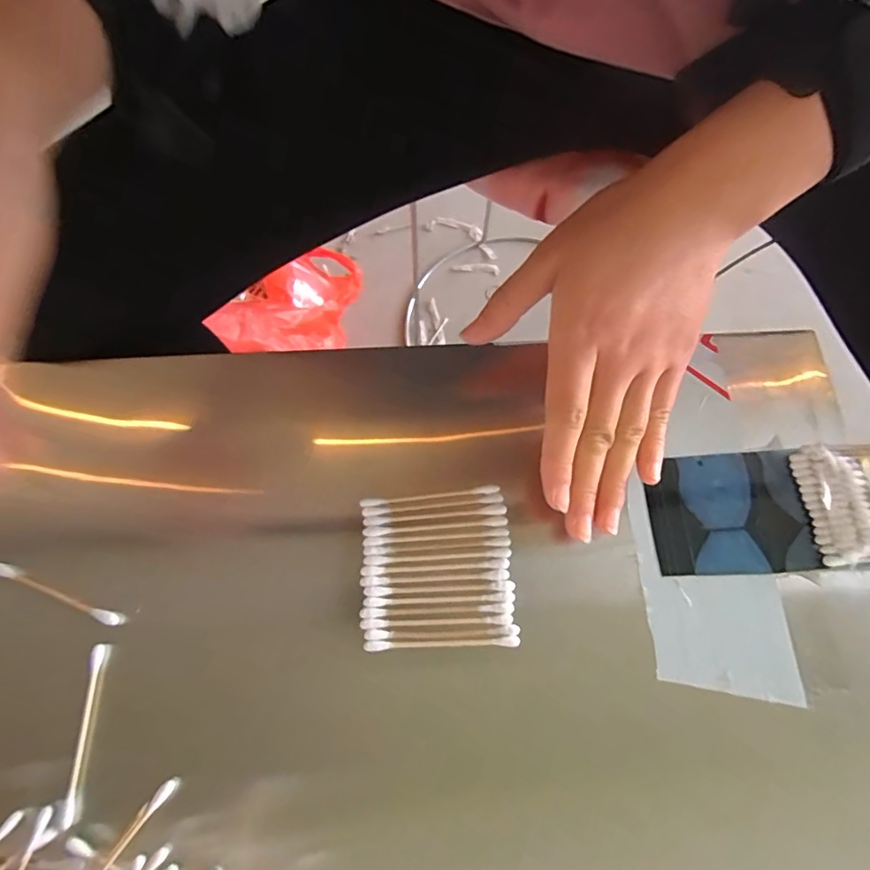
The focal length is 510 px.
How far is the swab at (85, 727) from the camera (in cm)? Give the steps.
Opposite edges: (102, 643), (68, 829)
Real span ≈ 8.4 cm
Span in pixels = √((102 - 68)² + (829 - 643)²) = 189 px
Distance = focal length × real span / span in pixels = 510 × 8.4 / 189 = 22.7 cm
